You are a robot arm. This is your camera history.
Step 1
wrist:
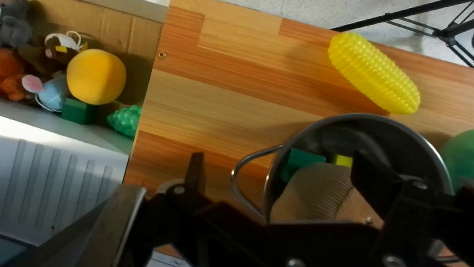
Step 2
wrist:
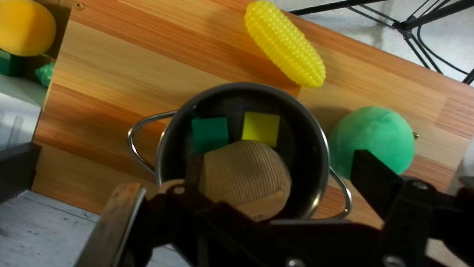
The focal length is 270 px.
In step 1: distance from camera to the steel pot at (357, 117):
20 cm
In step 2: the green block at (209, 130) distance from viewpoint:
22 cm
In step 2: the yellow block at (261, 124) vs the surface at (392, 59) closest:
the yellow block at (261, 124)
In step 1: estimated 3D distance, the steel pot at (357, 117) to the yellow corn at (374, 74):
4 cm
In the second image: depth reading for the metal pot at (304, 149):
22 cm
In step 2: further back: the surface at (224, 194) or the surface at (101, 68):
the surface at (101, 68)
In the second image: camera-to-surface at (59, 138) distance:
28 cm
